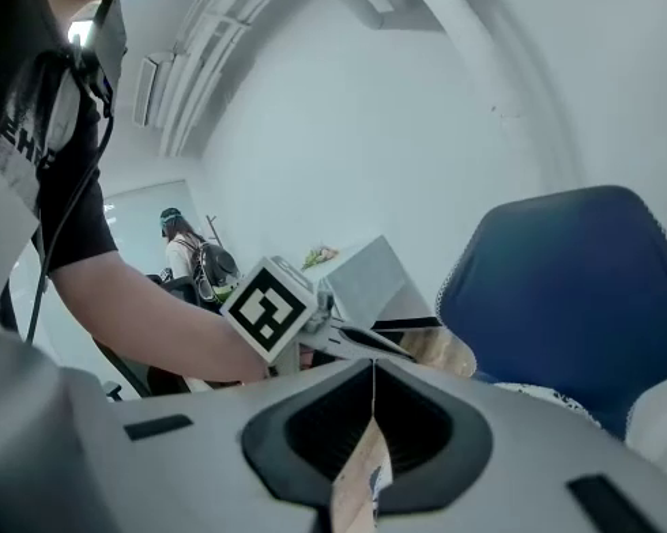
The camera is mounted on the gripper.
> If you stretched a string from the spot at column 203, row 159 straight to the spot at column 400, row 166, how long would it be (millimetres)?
About 2726 mm, straight-line.
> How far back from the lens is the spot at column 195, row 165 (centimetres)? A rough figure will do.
255 cm from the camera.
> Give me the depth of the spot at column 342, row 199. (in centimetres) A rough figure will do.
About 139 cm from the camera.
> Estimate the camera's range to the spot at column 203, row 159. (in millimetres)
About 2459 mm.
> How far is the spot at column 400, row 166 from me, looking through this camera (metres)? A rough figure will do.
It's about 1.06 m away.
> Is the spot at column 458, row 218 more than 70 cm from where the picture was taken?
yes
